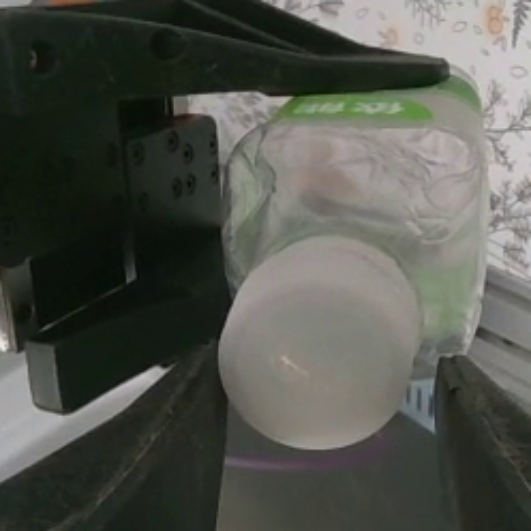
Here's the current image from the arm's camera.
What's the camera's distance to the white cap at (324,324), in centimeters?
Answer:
13.5 centimeters
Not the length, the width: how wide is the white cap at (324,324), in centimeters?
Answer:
3.1 centimeters
